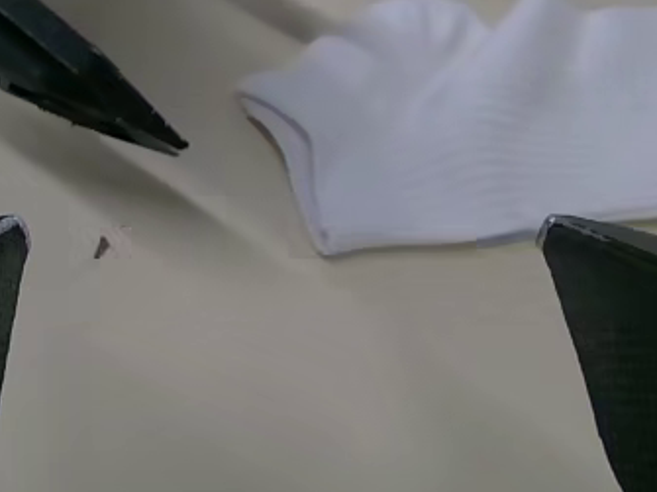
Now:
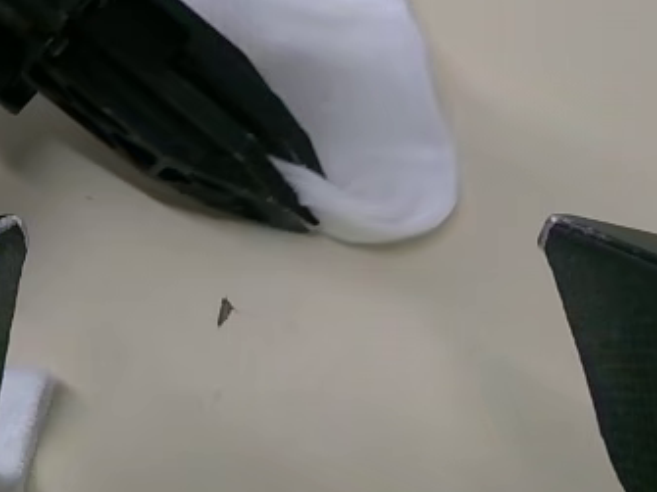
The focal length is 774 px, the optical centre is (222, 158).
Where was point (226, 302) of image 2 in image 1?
[104, 240]
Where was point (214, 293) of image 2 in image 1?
[100, 235]
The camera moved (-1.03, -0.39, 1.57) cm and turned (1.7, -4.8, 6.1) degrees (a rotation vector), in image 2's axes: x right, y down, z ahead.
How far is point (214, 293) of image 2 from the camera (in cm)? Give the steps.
In image 1: (100, 235)
Lens distortion: small
Without the rotation = (100, 235) rotated by (-1.7, 4.8, -6.1) degrees = (175, 266)
Parallax in x = 175 - 214 = -39 px
Pixels from centre = 175 - 222 = -47 px
Depth = (focal length * move right - pixels from centre * move ahead) / parallax = (774 * (-1.03) - (-47) * 1.57) / (-39) = (-797.22 - (-73.79)) / (-39) = -723.43 / (-39) = 18.5 cm
